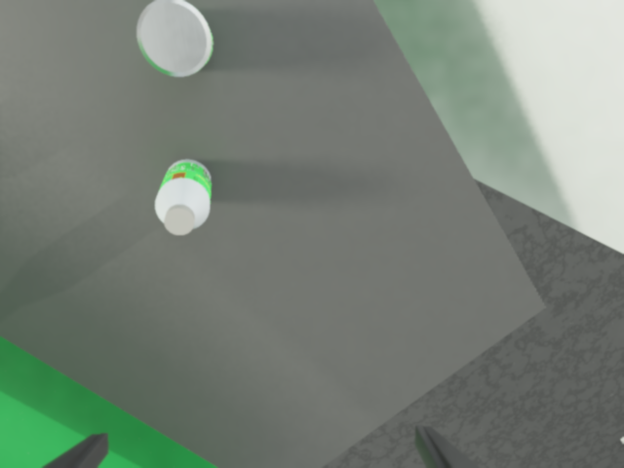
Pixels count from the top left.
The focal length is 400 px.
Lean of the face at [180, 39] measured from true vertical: 90°
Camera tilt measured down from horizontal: 63°
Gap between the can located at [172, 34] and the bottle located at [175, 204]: 10.9 centimetres
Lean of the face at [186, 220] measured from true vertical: 90°
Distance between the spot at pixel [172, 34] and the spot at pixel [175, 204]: 16.2 centimetres
